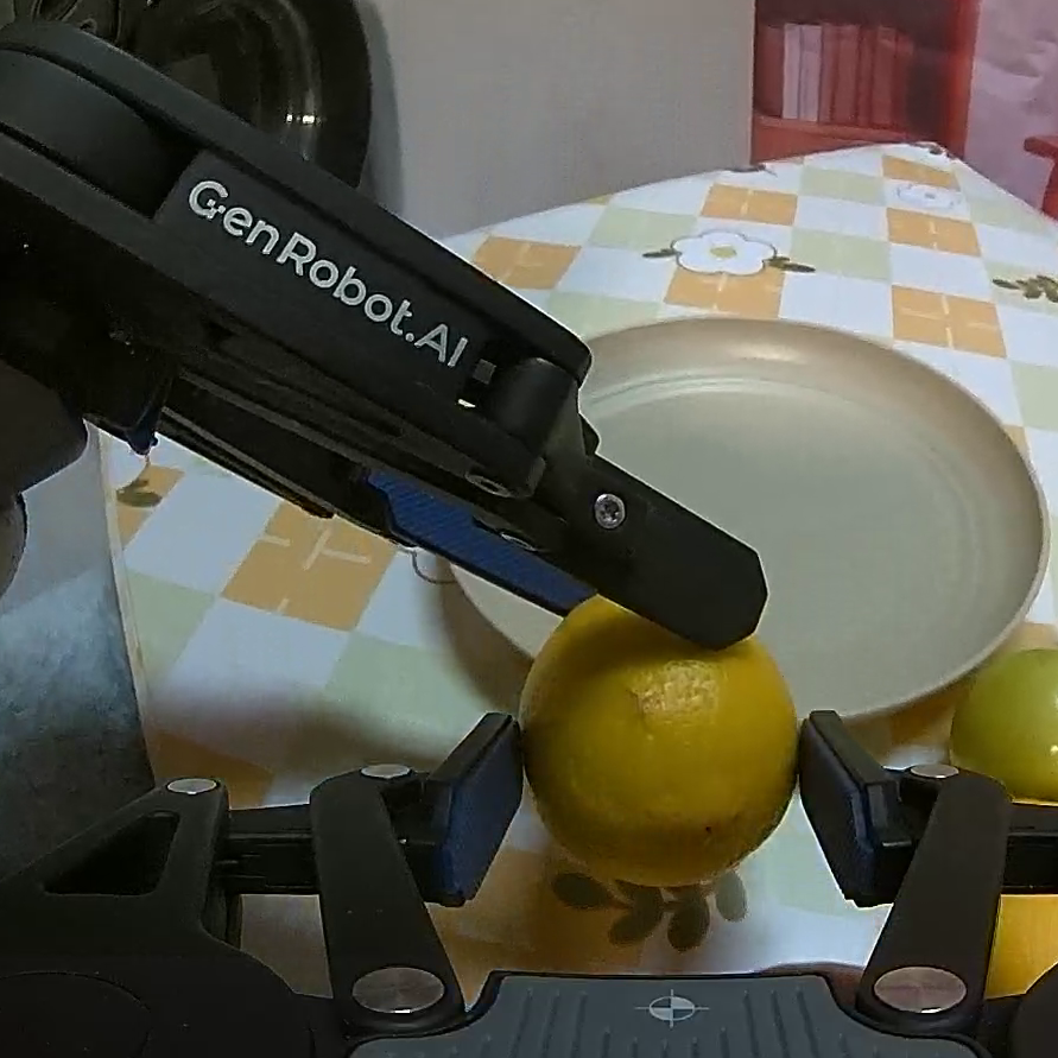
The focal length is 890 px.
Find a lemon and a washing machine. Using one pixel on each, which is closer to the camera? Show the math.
Lemon: pixel (661, 762), depth ≈ 12.7 cm
Washing machine: pixel (276, 26), depth ≈ 96.7 cm
Compare the depths: 12.7 < 96.7
Answer: lemon
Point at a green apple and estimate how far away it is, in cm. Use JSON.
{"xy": [1041, 723], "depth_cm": 19.4}
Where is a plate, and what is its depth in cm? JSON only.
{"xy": [941, 477], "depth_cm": 30.7}
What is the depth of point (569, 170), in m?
1.242
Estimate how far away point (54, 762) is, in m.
0.227
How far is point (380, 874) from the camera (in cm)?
7.4
